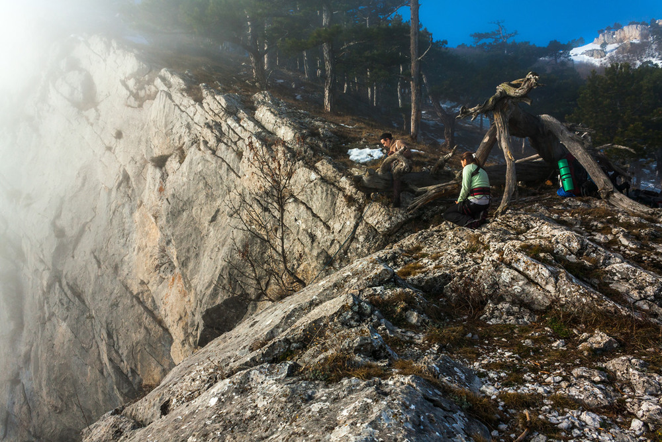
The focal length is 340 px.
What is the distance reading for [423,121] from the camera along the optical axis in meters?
39.4

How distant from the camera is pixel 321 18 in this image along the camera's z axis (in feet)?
138

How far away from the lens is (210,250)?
14797 millimetres

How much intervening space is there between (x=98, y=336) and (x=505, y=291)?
21479 millimetres

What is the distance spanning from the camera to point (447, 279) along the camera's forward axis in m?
6.50

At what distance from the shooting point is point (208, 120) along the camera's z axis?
17359 mm

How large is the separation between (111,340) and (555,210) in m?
21.2

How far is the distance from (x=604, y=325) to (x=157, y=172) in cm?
1922

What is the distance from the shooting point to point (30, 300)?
1009 inches

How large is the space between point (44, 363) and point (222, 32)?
2603 cm

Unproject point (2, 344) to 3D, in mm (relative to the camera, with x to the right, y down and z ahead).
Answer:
(-25042, 9432, 26125)

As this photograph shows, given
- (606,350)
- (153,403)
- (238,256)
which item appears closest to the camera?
(606,350)

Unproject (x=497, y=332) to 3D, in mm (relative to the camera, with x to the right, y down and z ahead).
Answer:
(2469, 1650, 5086)

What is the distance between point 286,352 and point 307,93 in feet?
91.2

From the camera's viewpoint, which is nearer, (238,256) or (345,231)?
(345,231)

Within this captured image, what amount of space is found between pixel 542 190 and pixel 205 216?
1334cm

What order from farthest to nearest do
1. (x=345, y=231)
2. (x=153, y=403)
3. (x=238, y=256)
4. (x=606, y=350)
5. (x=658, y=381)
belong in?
(x=238, y=256) > (x=345, y=231) > (x=153, y=403) > (x=606, y=350) > (x=658, y=381)

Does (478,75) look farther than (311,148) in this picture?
Yes

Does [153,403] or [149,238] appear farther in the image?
[149,238]

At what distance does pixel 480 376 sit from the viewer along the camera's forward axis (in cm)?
409

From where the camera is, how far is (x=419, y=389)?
11.7 ft

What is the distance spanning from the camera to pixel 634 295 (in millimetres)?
5285

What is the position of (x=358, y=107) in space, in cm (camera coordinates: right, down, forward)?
(260, -1077, 3244)
